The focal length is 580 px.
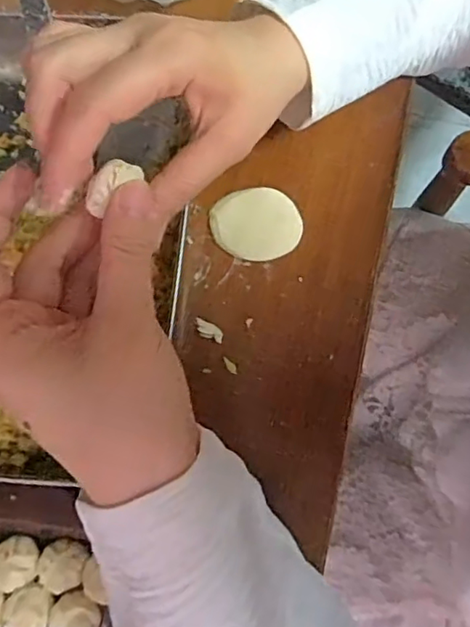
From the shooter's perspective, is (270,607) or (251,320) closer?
(270,607)

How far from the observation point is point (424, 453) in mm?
554

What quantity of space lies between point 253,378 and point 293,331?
0.112 feet

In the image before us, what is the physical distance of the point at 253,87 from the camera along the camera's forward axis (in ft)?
0.82

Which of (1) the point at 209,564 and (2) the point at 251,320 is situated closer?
(1) the point at 209,564

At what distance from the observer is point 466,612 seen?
51.2 cm

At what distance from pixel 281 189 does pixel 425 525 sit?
1.167ft

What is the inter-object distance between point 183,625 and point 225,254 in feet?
0.60

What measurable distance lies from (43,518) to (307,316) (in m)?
0.17

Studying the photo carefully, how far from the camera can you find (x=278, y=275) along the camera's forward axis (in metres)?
0.33

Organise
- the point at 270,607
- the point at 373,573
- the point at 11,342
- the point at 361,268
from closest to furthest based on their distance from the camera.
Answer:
the point at 11,342 < the point at 270,607 < the point at 361,268 < the point at 373,573

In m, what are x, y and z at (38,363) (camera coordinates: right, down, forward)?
(-0.070, 0.017, 0.217)

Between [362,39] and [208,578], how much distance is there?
257mm

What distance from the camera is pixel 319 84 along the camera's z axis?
0.29 m

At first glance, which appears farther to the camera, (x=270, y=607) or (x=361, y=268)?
(x=361, y=268)

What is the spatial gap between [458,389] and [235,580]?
0.31 m

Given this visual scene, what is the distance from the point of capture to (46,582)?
306mm

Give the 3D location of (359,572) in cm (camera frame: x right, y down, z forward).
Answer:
(11.4, 22.8, 56.1)

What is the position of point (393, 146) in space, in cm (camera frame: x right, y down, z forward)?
(9.9, -10.4, 34.6)

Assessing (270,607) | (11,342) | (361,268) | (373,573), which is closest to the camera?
(11,342)

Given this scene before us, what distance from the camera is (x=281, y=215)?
0.34 meters

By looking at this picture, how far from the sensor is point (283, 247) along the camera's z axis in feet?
1.09

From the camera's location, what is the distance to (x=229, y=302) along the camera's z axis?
33.3 cm
